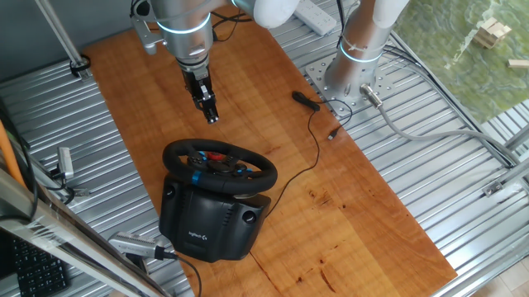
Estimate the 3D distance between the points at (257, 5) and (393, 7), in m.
0.443
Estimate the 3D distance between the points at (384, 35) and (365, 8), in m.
0.104
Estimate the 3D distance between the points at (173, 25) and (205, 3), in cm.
6.7
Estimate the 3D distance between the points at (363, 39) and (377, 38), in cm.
3.6
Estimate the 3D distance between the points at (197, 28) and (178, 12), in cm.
5.4
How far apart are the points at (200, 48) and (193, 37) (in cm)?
3.1
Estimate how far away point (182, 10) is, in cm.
64.0
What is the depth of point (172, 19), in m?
0.656
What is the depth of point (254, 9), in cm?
62.9
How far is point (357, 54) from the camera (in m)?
1.066
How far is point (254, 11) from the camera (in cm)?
63.0
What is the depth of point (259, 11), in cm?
62.5
